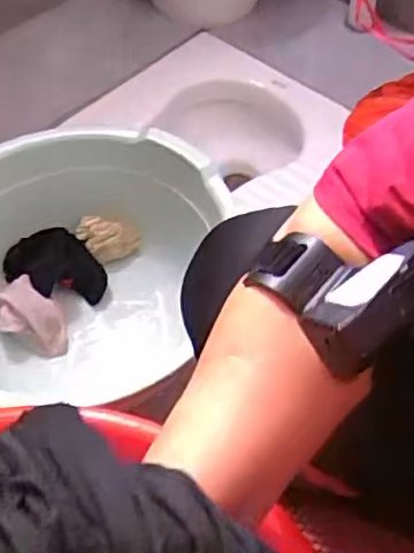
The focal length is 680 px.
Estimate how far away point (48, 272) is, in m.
0.869
